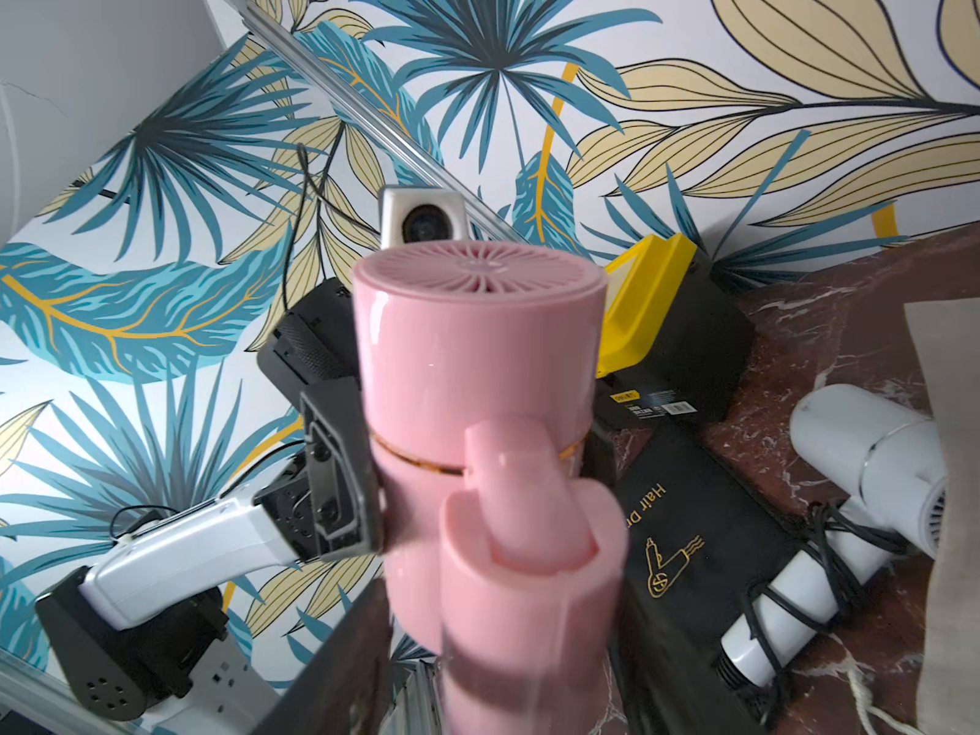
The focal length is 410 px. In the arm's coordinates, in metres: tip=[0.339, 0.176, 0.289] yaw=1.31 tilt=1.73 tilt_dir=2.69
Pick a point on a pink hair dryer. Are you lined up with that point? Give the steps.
Pink hair dryer: pixel (479, 320)
Going straight down, the gripper lands: below the image
Gap right in the image ≈ 0.043 m
Gap up in the image ≈ -0.001 m
Image right, in the arm's axes = (cos(yaw), sin(yaw)) = (cos(1.31), sin(1.31)) = (0.258, 0.966)
Image up, in the arm's axes = (-sin(yaw), cos(yaw)) = (-0.966, 0.258)
Move = gap right × image right + gap up × image up = 0.043 × (0.258, 0.966) + (-0.001) × (-0.966, 0.258) = (0.012, 0.041) m
New position = tip + move = (0.339, 0.176) + (0.012, 0.041) = (0.351, 0.217) m
Distance to move = √(0.012² + 0.041²) = 0.043 m
Lined up (within 0.02 m)? 0.043 ≥ 0.02, so no
